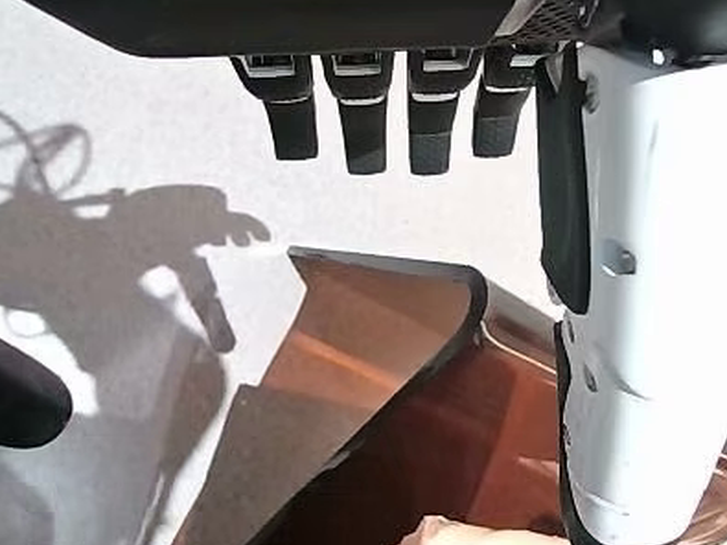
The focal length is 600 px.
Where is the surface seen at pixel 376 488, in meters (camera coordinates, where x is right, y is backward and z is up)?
(0.007, -0.301, -0.104)

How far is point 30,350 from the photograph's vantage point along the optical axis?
20.20 inches

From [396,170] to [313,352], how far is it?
0.227 metres

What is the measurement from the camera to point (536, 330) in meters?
0.275

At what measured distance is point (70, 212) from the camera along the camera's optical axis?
0.530 meters

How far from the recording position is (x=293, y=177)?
2.045 ft

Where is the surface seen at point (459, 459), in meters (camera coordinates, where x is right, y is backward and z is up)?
(0.046, -0.290, -0.088)

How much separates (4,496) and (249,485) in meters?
0.196

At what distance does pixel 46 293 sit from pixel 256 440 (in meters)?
0.230

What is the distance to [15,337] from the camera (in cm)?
50.9

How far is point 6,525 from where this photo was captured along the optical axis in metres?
0.504

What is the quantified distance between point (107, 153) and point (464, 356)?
42.4 cm

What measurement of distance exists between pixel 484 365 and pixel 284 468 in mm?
393

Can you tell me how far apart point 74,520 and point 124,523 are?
0.128ft

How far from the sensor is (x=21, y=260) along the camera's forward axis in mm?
512

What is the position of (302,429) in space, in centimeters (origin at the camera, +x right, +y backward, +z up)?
(-5.9, -61.2, -15.4)

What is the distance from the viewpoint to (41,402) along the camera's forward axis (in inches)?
18.85

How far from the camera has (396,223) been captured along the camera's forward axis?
677 mm
